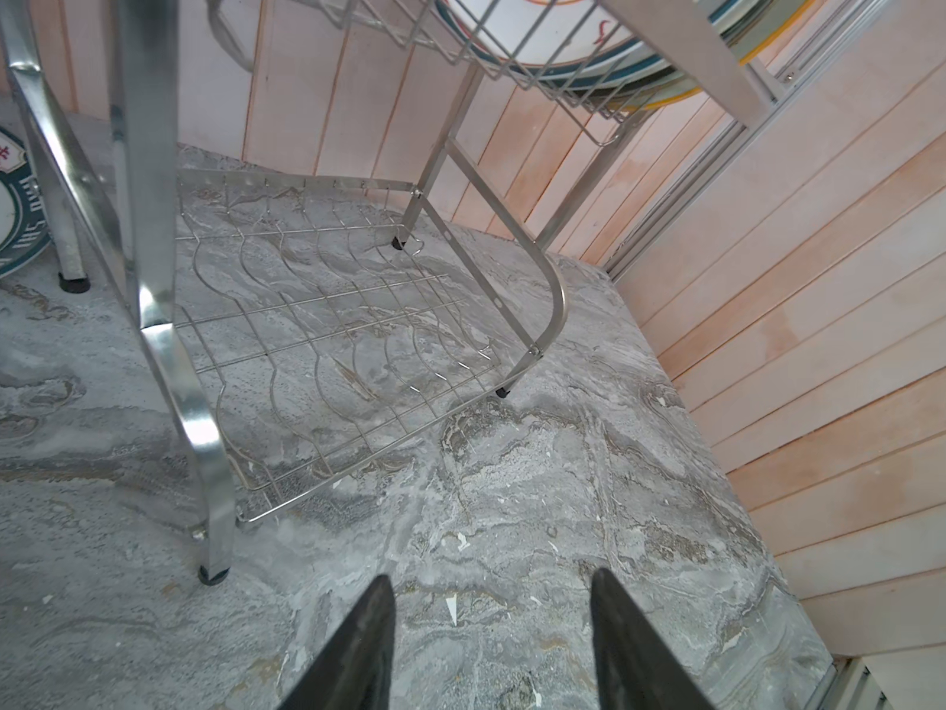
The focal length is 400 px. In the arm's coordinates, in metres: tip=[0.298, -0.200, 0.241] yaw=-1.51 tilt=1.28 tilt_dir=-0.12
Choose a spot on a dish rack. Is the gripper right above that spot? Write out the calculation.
Dish rack: at (312, 333)
Spot straight below the gripper: (302, 694)
Offset right in the image ≈ -0.071 m (measured in the arm's xy plane; from this camera angle, the point appears right of the landing spot)
Offset up in the image ≈ 0.247 m
Image right, in the arm's axes = (cos(yaw), sin(yaw)) = (cos(-1.51), sin(-1.51)) = (0.061, -0.998)
Image up, in the arm's axes = (-sin(yaw), cos(yaw)) = (0.998, 0.061)
Move = offset right · image right + offset up · image up = -0.071 · (0.061, -0.998) + 0.247 · (0.998, 0.061) = (0.242, 0.086) m
Target = tip + move = (0.298, -0.200) + (0.242, 0.086) = (0.540, -0.114) m
Length of the move = √(0.242² + 0.086²) = 0.257 m
Lined up (within 0.02 m)? 0.257 ≥ 0.02, so no
